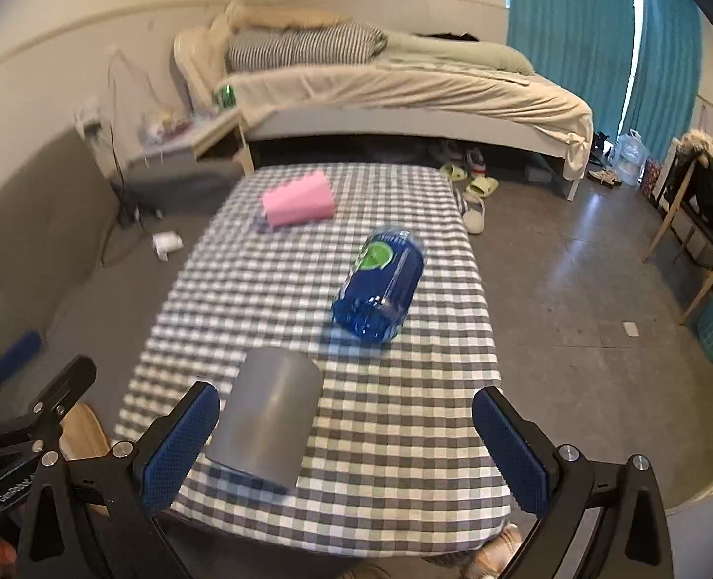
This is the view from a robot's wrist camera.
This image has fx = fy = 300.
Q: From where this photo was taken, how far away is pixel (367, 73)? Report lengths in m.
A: 1.134 meters.
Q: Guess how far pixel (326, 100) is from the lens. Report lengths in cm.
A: The camera is 125.2 centimeters from pixel (326, 100).
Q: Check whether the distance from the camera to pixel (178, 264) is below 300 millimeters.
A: No
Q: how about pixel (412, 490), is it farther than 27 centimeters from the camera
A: No
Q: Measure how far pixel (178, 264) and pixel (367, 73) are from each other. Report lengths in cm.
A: I get 114.3 centimeters.
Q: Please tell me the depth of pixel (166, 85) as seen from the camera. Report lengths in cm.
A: Somewhere near 102.8 centimeters.
